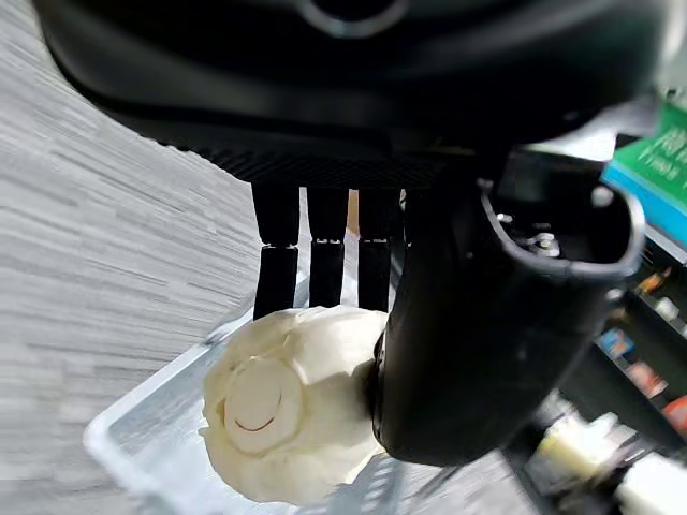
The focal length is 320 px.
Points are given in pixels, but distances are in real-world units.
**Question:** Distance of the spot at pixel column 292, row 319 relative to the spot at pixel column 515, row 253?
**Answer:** 7.5 cm

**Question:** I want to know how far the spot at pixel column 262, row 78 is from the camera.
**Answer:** 4.7 cm

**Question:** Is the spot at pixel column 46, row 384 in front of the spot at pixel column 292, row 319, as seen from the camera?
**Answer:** no

